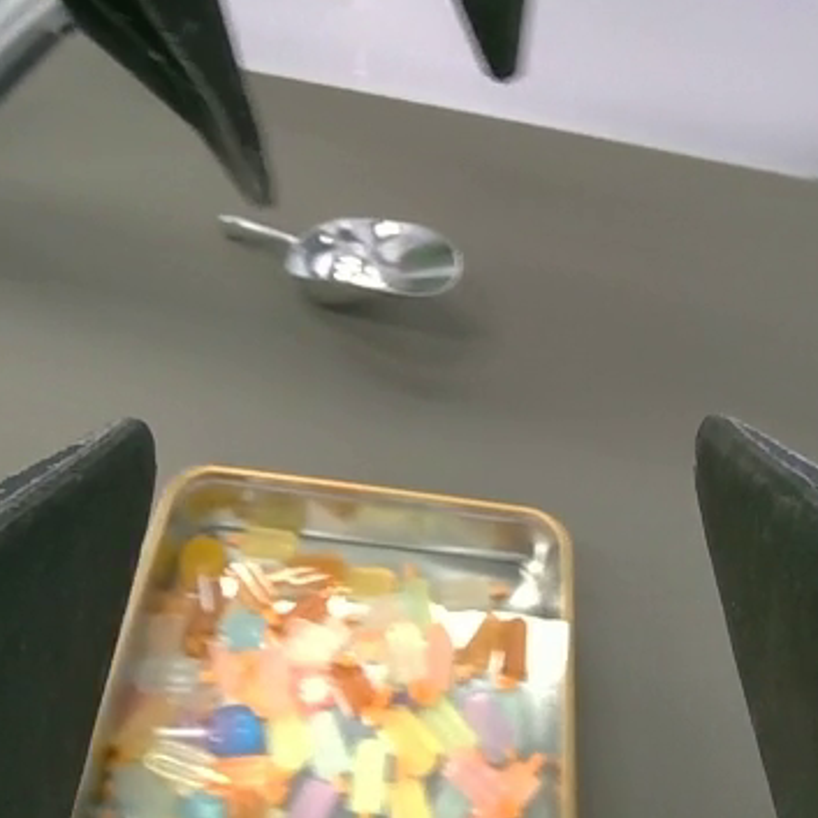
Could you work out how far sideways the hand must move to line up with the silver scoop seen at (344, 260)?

59 millimeters to the left.

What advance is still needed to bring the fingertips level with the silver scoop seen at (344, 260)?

315 millimeters.

